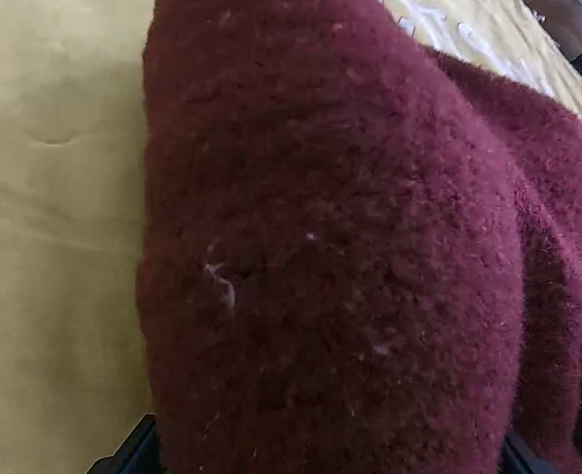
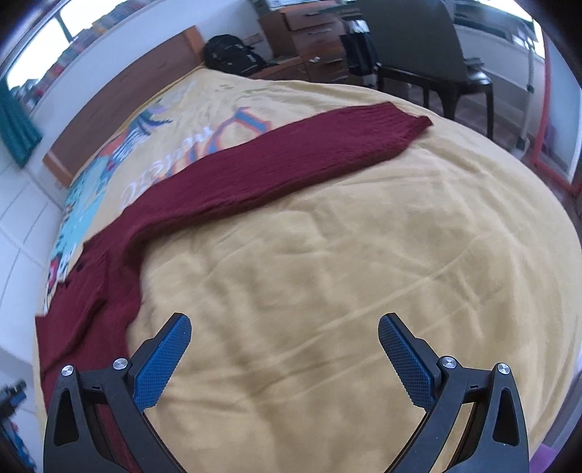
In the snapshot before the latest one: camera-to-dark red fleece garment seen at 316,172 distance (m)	0.074
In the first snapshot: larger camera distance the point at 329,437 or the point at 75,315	point at 75,315
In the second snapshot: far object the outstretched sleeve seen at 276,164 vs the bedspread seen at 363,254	outstretched sleeve
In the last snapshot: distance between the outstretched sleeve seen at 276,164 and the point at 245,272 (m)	0.124
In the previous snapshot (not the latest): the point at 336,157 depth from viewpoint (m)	0.074
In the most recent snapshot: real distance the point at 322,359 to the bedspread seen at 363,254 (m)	0.079
